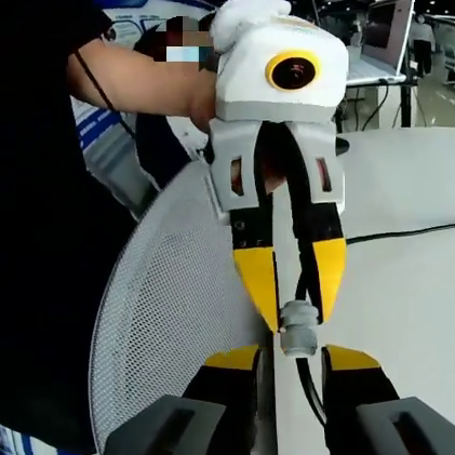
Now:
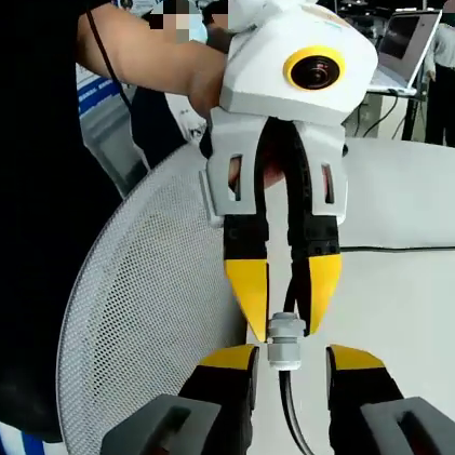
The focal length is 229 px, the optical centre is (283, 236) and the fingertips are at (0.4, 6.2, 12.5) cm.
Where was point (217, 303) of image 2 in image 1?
[240, 305]
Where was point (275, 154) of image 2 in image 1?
[271, 153]
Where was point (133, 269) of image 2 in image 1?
[156, 283]
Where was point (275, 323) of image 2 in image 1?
[286, 311]
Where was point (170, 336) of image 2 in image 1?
[198, 343]
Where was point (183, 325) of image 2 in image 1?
[209, 331]
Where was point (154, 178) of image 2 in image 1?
[165, 196]
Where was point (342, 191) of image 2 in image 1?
[338, 180]
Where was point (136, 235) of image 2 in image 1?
[155, 251]
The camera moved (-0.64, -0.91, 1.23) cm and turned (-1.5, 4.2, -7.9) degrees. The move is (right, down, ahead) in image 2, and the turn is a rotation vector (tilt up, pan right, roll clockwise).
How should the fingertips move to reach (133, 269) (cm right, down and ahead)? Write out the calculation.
In image 1: (156, 283)
Lens distortion: too large to triangulate
Estimated depth ≈ 19.6 cm
Right of the camera ≈ -15.4 cm
Down from the camera ≈ 3.4 cm
From the fingertips = (right, down, depth) - fingertips = (-15.4, 3.4, 19.6) - (0.4, 6.2, 12.5) = (-15.8, -2.8, 7.1) cm
Would the fingertips close on that exact spot? no
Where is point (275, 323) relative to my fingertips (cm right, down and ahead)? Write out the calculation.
In image 1: (286, 311)
Lens distortion: too large to triangulate
Estimated depth ≈ 11.5 cm
Right of the camera ≈ -0.5 cm
Down from the camera ≈ 4.6 cm
From the fingertips = (right, down, depth) - fingertips = (-0.5, 4.6, 11.5) - (0.4, 6.2, 12.5) = (-0.9, -1.6, -1.0) cm
Would the fingertips close on that exact spot? maybe
